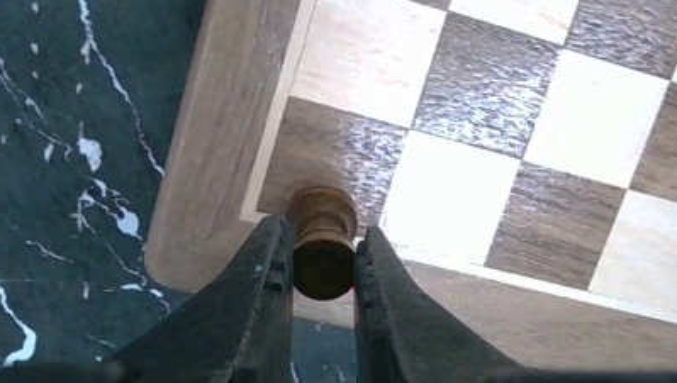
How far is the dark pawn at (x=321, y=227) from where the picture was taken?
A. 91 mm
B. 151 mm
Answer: B. 151 mm
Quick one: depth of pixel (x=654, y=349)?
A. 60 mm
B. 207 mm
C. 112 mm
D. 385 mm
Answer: B. 207 mm
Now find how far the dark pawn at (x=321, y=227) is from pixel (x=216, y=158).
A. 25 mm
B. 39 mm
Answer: B. 39 mm
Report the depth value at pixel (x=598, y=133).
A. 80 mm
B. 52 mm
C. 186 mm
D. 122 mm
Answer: C. 186 mm
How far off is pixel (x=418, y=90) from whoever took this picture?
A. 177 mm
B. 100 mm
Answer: A. 177 mm
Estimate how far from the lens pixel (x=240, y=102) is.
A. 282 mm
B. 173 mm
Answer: B. 173 mm
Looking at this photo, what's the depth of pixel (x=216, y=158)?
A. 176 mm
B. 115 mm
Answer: A. 176 mm
